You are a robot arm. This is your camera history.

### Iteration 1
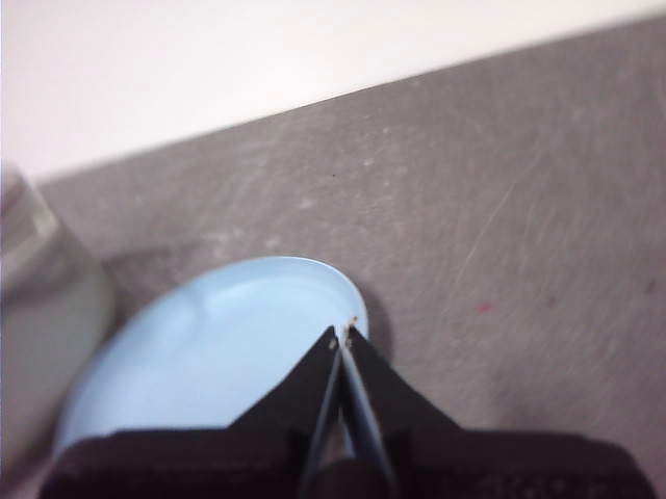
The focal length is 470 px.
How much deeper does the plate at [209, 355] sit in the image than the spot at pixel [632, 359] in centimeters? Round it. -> That's about 10 cm.
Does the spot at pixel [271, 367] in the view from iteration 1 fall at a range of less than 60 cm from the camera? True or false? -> True

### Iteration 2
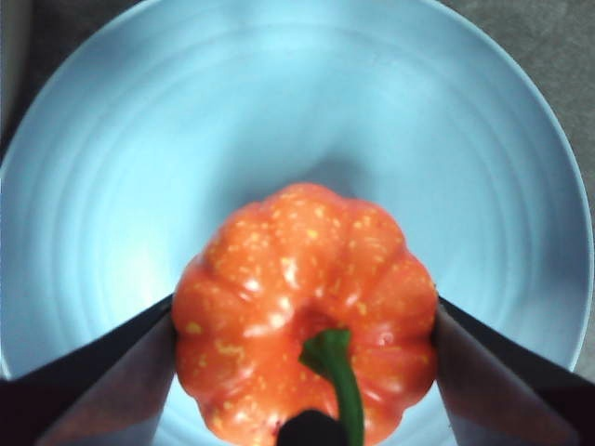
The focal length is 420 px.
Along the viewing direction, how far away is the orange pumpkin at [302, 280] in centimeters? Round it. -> Approximately 10 cm.

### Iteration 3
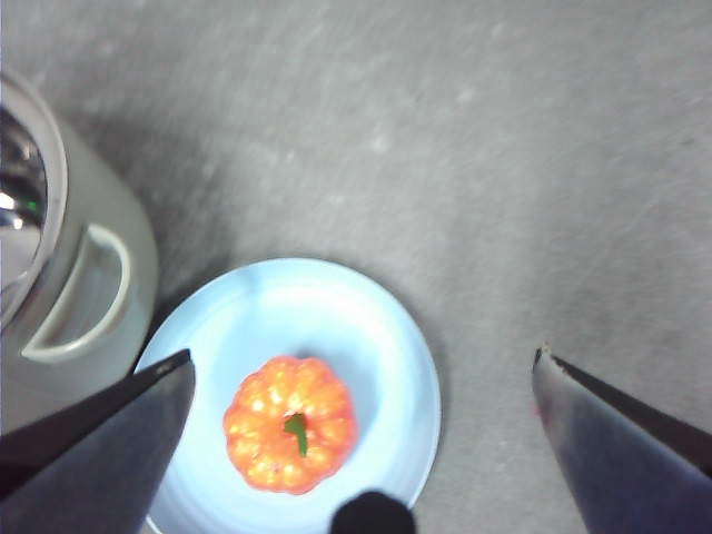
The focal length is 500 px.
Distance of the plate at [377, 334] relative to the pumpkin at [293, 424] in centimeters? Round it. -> ~10 cm
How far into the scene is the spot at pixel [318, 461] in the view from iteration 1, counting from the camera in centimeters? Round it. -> I'd say 9 cm.

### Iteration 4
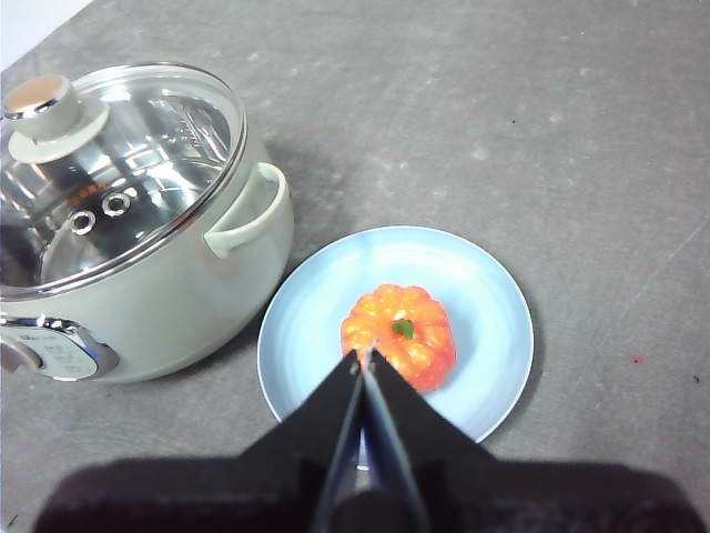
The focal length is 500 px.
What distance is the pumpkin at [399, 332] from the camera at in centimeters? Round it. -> 32 cm, roughly.
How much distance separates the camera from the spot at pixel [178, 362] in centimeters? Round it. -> 36 cm, roughly.
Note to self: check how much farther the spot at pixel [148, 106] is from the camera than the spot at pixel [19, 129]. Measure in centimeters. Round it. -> Approximately 11 cm.
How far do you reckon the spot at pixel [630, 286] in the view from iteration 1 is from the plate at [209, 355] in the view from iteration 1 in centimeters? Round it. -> My estimate is 27 cm.
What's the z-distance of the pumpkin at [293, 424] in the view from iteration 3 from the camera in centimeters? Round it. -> Maybe 28 cm.
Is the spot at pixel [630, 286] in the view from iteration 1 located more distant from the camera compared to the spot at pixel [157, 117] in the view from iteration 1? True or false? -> False
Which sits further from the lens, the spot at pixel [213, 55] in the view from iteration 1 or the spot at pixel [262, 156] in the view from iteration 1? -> The spot at pixel [213, 55] in the view from iteration 1, I'd say.
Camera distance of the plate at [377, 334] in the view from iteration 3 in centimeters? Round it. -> 35 cm.
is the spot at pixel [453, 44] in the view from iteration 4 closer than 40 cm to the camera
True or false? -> False
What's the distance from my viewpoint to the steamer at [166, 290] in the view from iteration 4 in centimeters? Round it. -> Looks like 32 cm.
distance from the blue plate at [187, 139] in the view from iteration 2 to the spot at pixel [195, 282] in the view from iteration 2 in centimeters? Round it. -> 7 cm
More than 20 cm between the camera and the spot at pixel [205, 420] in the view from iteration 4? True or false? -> True
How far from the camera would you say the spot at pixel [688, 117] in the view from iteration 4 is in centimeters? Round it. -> About 47 cm from the camera.
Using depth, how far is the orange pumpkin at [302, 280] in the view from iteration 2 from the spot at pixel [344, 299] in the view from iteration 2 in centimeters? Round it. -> Straight line: 1 cm.
